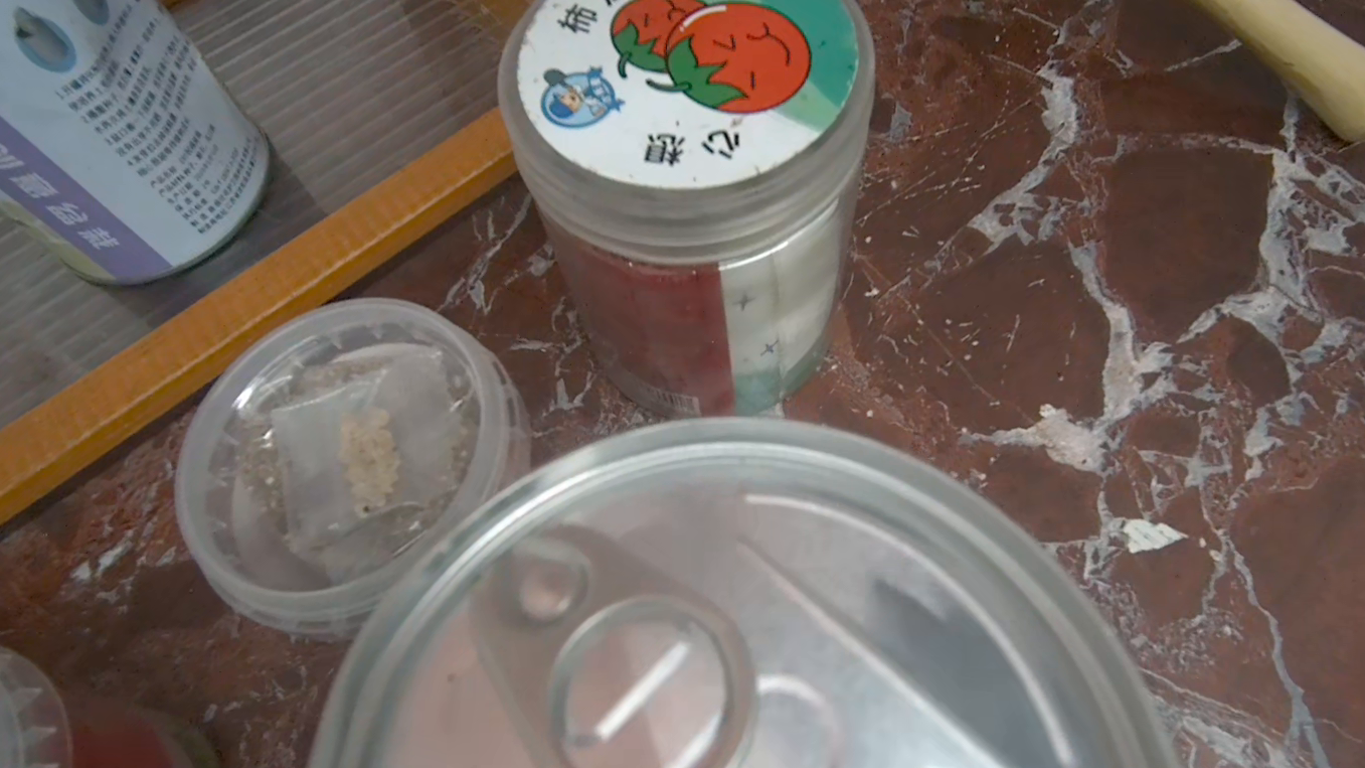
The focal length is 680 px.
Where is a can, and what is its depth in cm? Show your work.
Pixel: (686, 83)
Edge pixels: (522, 175), (860, 175)
Span in pixels = 860 − 522 = 338 px
True span ≈ 7.3 cm
Distance from the camera = focal length × true span / span in pixels = 680 × 7.3 / 338 = 14.7 cm
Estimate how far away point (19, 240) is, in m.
0.250
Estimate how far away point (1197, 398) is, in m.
0.208
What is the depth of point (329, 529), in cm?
13.8
